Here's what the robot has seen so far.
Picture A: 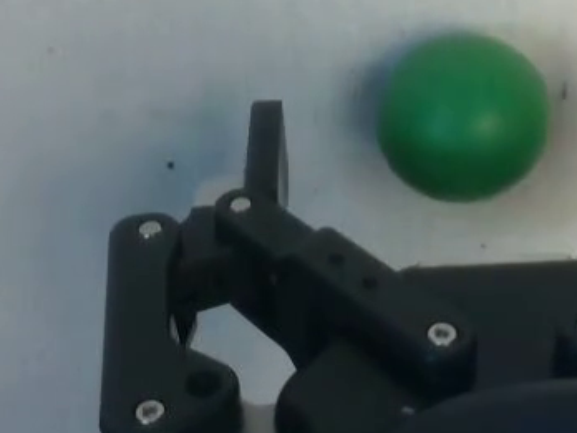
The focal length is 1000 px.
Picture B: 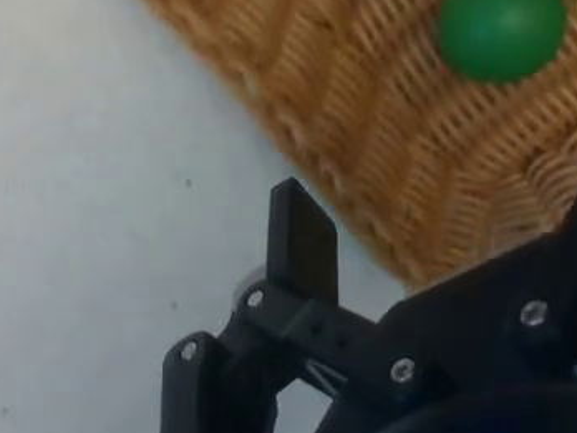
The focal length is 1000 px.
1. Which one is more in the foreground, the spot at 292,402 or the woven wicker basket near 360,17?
the woven wicker basket near 360,17
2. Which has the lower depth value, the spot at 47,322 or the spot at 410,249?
the spot at 410,249
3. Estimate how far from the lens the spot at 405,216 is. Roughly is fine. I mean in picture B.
approximately 377 millimeters
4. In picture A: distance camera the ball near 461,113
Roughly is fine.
approximately 238 millimeters
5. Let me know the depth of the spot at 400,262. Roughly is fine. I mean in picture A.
approximately 313 millimeters
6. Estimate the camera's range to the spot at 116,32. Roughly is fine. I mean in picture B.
approximately 399 millimeters
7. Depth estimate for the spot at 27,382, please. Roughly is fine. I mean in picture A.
approximately 350 millimeters
